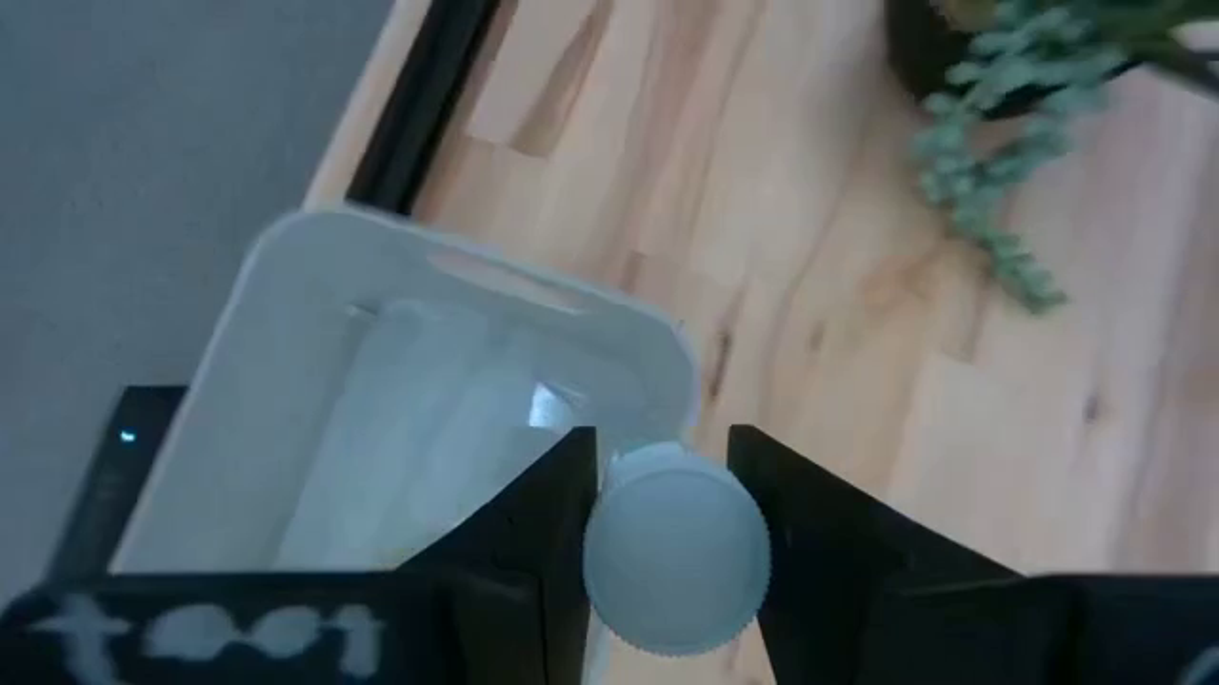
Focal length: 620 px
sensor-to-white cap at <679, 552> distance (centimeters):
7.9
the white cap at <679, 552> width, estimated (centimeters):
2.4
